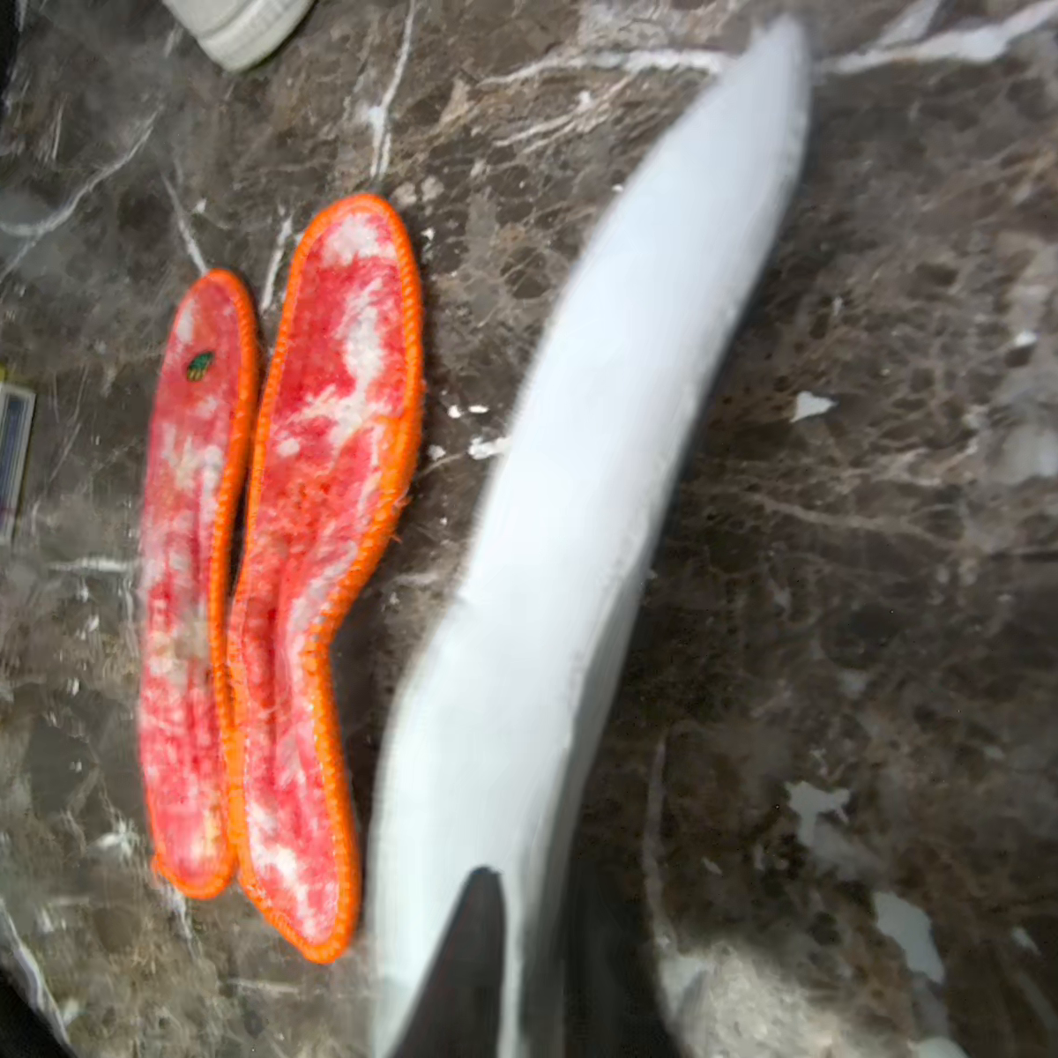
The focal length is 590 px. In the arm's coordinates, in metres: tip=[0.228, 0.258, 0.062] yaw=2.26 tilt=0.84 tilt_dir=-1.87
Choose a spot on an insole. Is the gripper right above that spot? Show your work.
Insole: at (342, 391)
Where the gripper would land: (653, 818)
Error right in the image: about -0.102 m
Error up in the image: about 0.120 m
Image right, in the arm's axes = (cos(yaw), sin(yaw)) = (cos(2.26), sin(2.26)) = (-0.636, 0.772)
Image up, in the arm's axes = (-sin(yaw), cos(yaw)) = (-0.772, -0.636)
Move = error right * image right + error up * image up = -0.102 * (-0.636, 0.772) + 0.120 * (-0.772, -0.636) = (-0.028, -0.155) m
Goal = tip + move = (0.228, 0.258) + (-0.028, -0.155) = (0.200, 0.103) m
Distance to move = sqrt((-0.028)^2 + (-0.155)^2) = 0.158 m
Lined up (within 0.02 m)? 0.158 >= 0.02, so no
